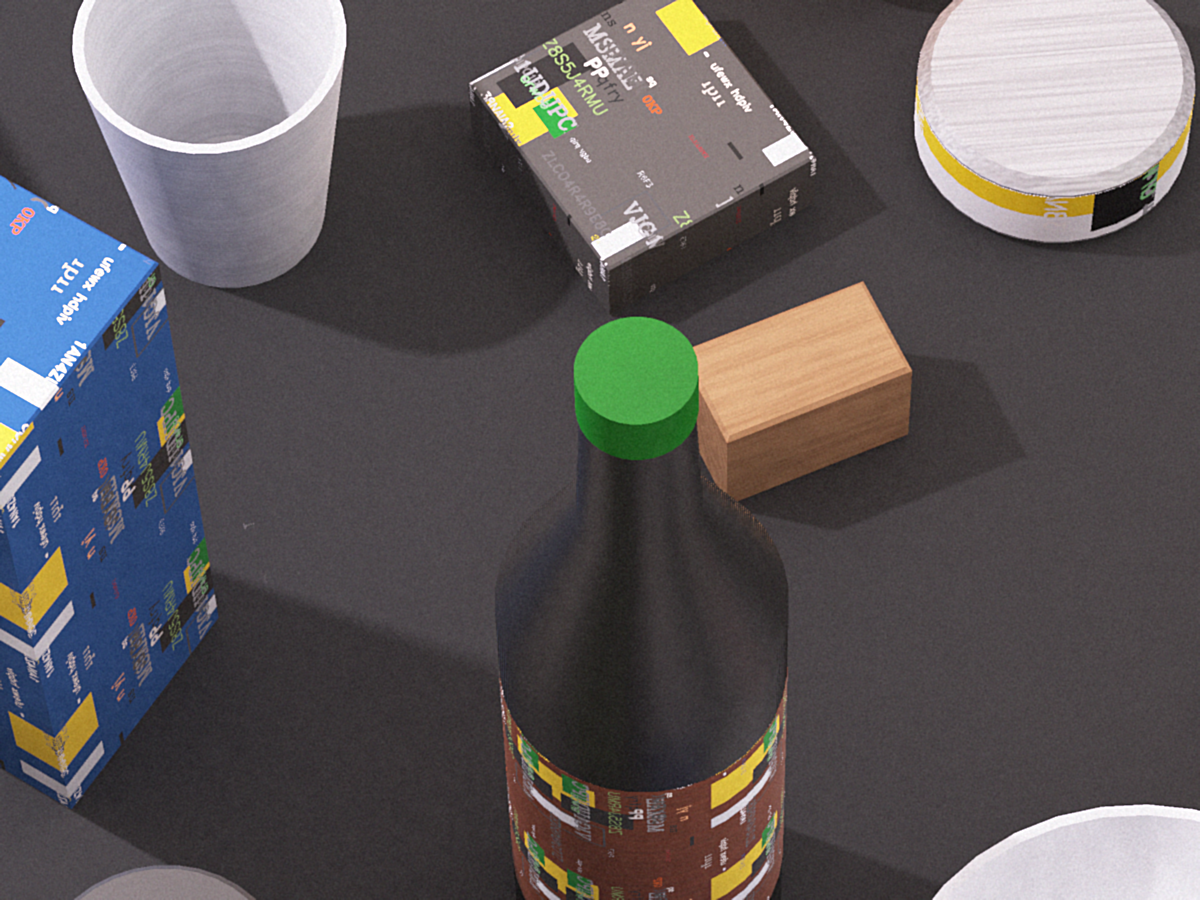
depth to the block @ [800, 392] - 1.59 metres.
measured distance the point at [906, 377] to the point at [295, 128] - 0.19 metres.
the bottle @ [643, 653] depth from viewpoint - 1.36 metres.
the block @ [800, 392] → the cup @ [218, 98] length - 0.21 metres.
